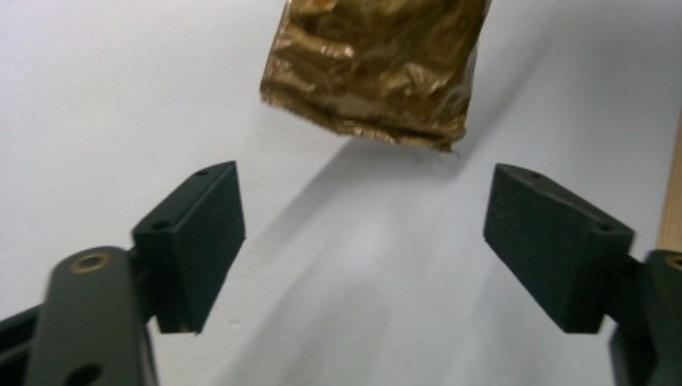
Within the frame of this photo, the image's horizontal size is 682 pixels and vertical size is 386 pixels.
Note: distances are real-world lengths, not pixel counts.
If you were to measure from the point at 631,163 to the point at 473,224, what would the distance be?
96 mm

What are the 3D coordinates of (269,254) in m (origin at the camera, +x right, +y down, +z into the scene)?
(-0.030, 0.025, 0.144)

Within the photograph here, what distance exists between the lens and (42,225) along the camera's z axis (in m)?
0.15

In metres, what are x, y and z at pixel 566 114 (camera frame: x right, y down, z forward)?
(0.128, -0.044, 0.196)

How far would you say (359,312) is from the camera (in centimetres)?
13.0

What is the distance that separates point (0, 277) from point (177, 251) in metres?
0.12

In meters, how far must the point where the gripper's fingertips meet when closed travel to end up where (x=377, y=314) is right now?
0.05

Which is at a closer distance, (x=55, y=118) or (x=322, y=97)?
(x=322, y=97)

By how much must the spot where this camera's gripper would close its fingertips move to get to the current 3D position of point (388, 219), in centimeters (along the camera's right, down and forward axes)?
(1.1, 1.0, 4.2)

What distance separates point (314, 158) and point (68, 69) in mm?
177

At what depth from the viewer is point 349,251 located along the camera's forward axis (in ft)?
0.47

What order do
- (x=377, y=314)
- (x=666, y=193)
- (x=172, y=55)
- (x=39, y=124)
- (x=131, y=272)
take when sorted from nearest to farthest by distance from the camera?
(x=131, y=272)
(x=377, y=314)
(x=666, y=193)
(x=39, y=124)
(x=172, y=55)

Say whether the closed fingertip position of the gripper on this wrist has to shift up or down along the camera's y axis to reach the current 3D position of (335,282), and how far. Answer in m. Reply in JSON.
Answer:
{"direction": "down", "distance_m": 0.033}

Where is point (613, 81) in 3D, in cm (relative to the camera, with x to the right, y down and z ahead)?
(16.9, -7.0, 21.5)

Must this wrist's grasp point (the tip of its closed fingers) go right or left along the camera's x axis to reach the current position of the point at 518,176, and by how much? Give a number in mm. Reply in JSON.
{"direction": "right", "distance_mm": 37}

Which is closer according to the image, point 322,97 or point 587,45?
point 322,97

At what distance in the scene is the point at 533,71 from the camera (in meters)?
0.22

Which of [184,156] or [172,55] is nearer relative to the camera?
[184,156]

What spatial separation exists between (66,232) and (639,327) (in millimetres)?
193

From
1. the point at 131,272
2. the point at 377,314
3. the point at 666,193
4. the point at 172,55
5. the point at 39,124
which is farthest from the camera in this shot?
the point at 172,55

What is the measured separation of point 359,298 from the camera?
0.13 metres

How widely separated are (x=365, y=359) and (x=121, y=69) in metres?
0.23

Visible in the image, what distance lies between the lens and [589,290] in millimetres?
73

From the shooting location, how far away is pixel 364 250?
145 mm

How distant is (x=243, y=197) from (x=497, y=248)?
0.11m

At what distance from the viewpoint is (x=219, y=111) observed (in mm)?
196

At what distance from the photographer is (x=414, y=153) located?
178 millimetres
